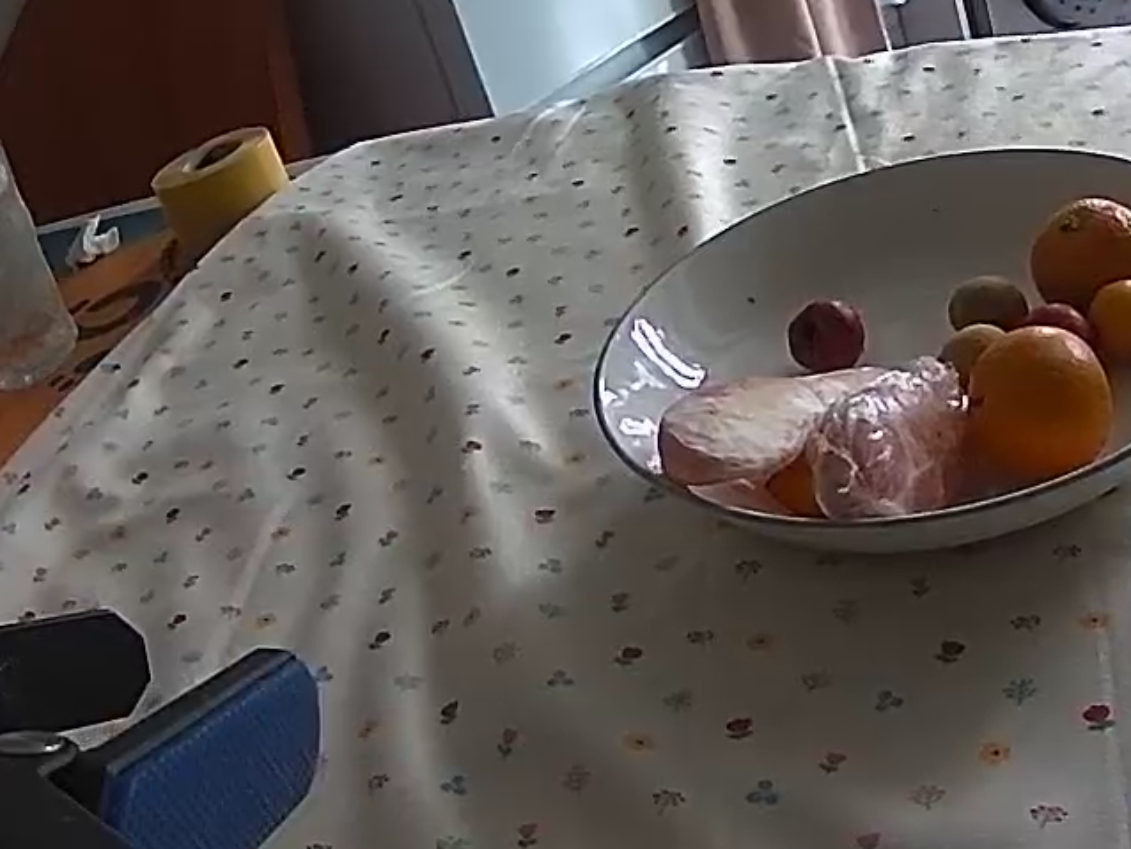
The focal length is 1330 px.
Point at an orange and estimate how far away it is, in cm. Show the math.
Position in the image: (1036, 389)
Opposite edges: (967, 420), (1108, 385)
Span in the image = √((1108 − 967)² + (420 − 385)²) = 145 px
True span ≈ 3.9 cm
Distance from the camera = focal length × true span / span in the image = 1330 × 3.9 / 145 = 35.8 cm
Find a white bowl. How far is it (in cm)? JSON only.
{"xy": [897, 238], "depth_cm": 47.4}
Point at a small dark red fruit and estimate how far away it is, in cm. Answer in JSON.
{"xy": [830, 334], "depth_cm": 42.9}
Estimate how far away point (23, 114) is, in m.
1.35
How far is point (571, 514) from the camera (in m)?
0.42
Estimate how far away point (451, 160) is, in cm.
75.8
